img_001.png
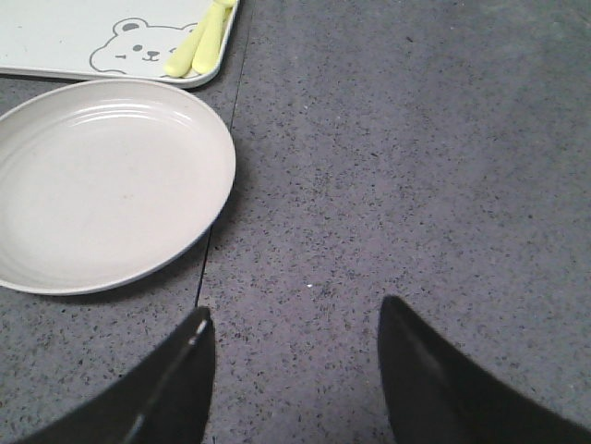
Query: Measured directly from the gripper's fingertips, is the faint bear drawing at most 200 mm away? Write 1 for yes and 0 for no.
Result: 0
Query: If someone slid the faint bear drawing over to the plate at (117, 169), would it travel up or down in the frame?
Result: Down
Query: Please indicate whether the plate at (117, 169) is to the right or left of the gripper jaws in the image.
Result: Left
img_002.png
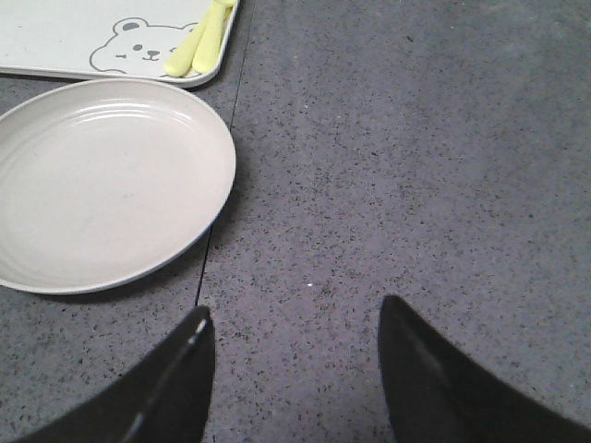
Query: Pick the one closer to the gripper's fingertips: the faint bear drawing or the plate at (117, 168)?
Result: The plate
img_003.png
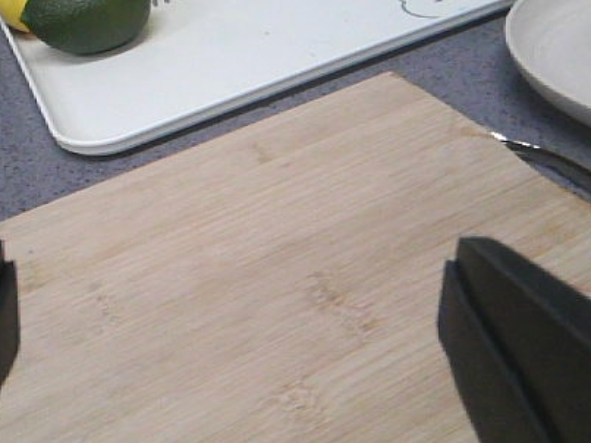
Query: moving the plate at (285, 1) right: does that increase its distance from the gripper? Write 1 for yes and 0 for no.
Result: 1
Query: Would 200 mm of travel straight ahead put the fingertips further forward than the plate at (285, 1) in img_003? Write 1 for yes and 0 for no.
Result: 0
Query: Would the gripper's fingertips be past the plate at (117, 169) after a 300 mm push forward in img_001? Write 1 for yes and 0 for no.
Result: 1
